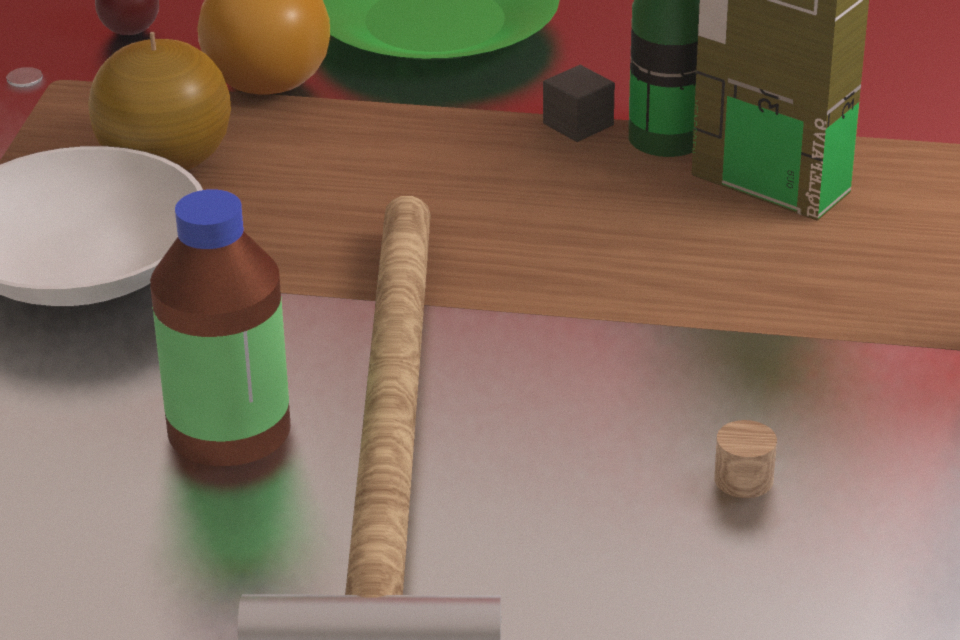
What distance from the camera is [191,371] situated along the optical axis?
1.05 m

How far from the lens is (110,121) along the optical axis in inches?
49.38

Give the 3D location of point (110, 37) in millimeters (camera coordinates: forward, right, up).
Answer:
(1432, -232, 178)

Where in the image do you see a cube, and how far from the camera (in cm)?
(578, 103), 130.3 cm

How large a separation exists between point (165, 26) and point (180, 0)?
36 mm

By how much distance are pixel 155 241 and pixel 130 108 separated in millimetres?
78

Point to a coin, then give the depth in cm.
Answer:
(24, 77), 138.6 cm

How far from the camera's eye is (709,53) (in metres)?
1.24

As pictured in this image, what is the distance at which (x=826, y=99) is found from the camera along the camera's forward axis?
1203mm

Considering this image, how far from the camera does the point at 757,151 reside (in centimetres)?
124.9

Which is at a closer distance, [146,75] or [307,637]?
[307,637]

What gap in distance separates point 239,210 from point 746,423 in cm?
25.4

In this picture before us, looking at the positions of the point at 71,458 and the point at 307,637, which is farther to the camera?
the point at 71,458

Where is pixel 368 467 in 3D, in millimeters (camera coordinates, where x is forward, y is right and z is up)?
(1038, -51, -67)

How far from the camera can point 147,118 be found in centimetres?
124.6

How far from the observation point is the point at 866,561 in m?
1.02

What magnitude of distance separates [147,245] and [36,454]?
0.18 metres

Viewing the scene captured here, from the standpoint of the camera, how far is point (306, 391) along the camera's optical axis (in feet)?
3.69

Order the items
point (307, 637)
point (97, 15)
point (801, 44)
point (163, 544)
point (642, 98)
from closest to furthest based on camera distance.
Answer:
point (307, 637) < point (163, 544) < point (801, 44) < point (642, 98) < point (97, 15)
